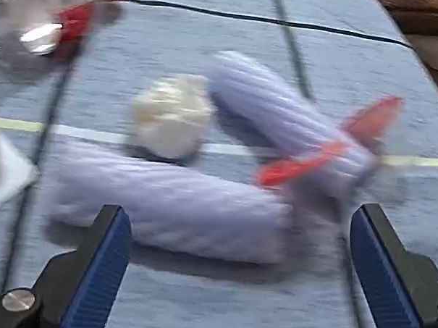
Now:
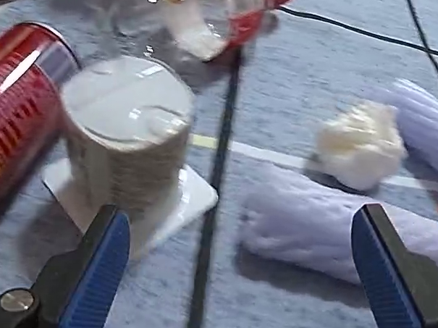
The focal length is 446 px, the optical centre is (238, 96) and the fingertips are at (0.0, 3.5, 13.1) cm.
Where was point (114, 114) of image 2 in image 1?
out of view
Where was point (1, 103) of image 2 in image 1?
out of view
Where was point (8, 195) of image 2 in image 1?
out of view
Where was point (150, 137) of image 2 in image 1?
out of view
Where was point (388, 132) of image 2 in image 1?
[194, 101]
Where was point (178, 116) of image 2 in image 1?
out of view
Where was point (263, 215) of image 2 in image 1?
[61, 185]
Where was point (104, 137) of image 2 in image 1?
out of view
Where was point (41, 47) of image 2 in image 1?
out of view
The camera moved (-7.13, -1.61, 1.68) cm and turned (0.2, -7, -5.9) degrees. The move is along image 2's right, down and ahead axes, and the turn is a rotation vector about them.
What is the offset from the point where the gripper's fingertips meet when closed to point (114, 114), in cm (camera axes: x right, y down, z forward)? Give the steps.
Match in image 1: out of view, so can't triangulate
Estimated depth ≈ 15.1 cm
Right of the camera = (x - centre x) * depth / focal length = (114 - 238) * 15.1 / 446 = -4.2 cm
Down from the camera = (y - centre y) * depth / focal length = (114 - 96) * 15.1 / 446 = 0.6 cm
Offset = (right, down, depth) - fingertips = (-4.2, 0.6, 15.1) - (0.0, 3.5, 13.1) = (-4.2, -2.9, 2.0) cm
If I closed now, would that point be between the fingertips? no
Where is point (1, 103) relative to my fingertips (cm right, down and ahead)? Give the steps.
Match in image 1: out of view, so can't triangulate
Estimated depth ≈ 16.0 cm
Right of the camera ≈ -9.5 cm
Down from the camera ≈ 0.3 cm
Offset = (right, down, depth) - fingertips = (-9.5, 0.3, 16.0) - (0.0, 3.5, 13.1) = (-9.5, -3.2, 2.9) cm
If I closed now, would that point be between the fingertips? no
